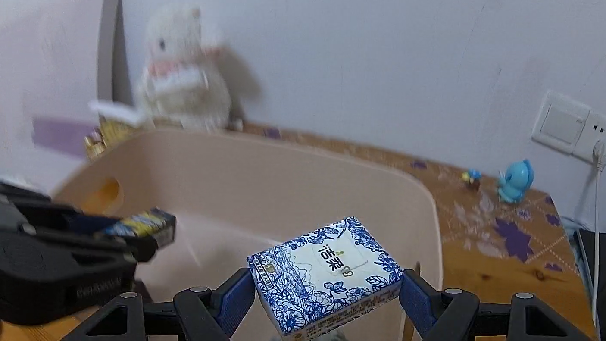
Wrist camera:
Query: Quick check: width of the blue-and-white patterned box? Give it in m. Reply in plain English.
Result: Something like 0.056 m.
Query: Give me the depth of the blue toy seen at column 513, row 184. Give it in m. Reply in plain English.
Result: About 0.429 m from the camera.
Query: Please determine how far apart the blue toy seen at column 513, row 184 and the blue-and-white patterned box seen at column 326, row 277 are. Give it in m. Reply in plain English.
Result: About 0.413 m, straight-line.
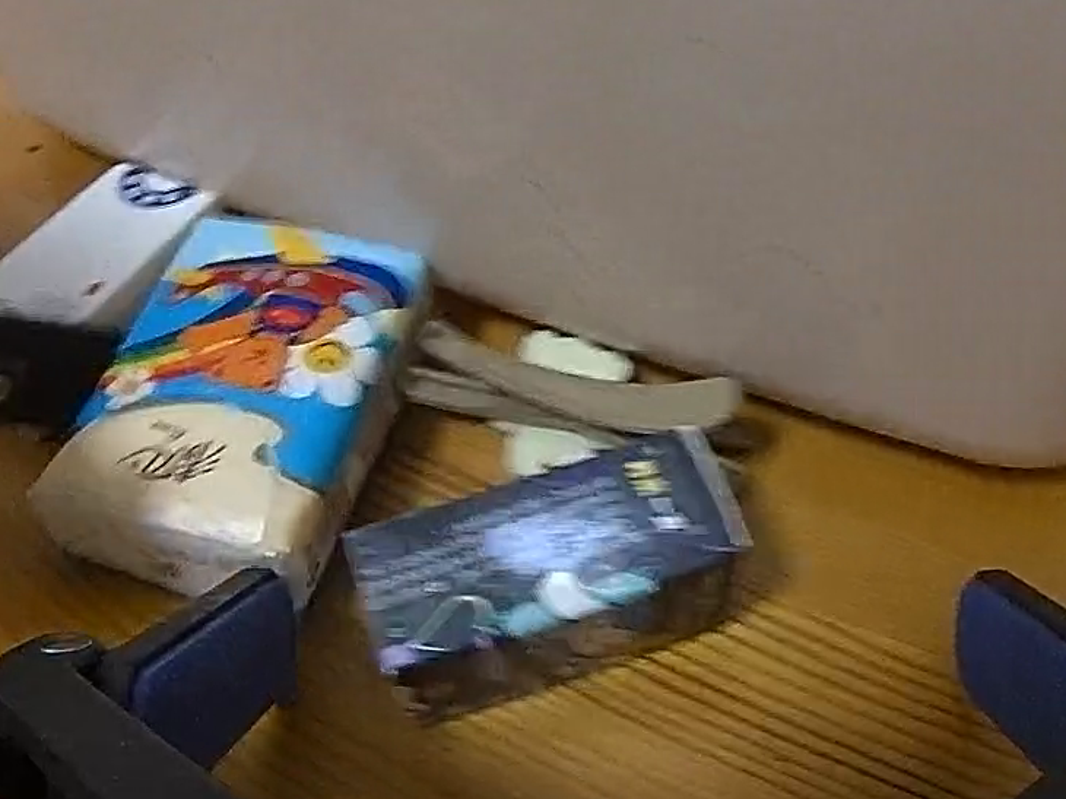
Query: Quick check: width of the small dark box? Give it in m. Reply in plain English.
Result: Something like 0.028 m.
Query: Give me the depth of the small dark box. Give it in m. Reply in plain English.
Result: About 0.139 m from the camera.
